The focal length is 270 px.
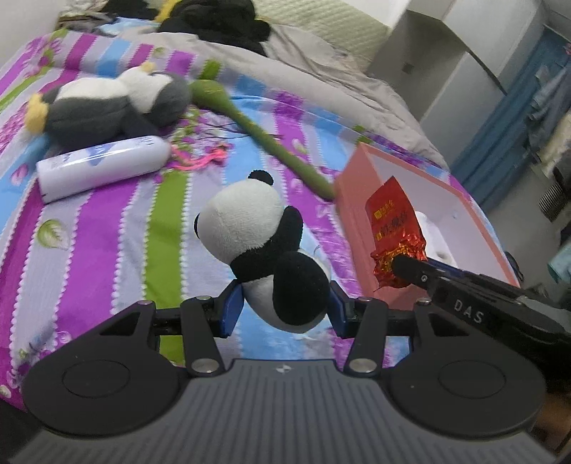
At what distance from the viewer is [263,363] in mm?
60

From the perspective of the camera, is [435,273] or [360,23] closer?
[435,273]

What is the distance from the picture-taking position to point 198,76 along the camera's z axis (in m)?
0.600

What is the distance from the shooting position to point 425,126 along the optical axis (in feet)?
6.114

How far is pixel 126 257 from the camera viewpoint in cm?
26.7

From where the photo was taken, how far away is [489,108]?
1723mm

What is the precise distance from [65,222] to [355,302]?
33.5cm

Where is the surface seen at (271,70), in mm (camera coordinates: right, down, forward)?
(-40, -448, 684)

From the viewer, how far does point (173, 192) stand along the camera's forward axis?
1.234ft

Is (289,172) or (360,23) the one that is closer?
(289,172)

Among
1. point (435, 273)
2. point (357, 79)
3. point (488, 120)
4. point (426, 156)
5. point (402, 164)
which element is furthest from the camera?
point (488, 120)

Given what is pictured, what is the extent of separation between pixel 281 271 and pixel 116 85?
1.452 ft

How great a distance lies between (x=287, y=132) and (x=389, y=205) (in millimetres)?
435

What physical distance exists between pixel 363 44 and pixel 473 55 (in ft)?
2.952

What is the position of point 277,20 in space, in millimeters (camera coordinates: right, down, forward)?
(-53, -1431, 1479)

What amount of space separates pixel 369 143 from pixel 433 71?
166.8cm

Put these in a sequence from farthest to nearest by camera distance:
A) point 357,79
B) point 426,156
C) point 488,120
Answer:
point 488,120
point 357,79
point 426,156

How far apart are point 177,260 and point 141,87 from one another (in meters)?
0.306

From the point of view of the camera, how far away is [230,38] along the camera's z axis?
0.819m

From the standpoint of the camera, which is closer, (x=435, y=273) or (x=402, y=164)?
(x=435, y=273)

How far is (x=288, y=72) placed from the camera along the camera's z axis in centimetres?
71.3

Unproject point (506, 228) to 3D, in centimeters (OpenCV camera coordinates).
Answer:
(199.8, 3.2, 180.2)

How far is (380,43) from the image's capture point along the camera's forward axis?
65.84 inches
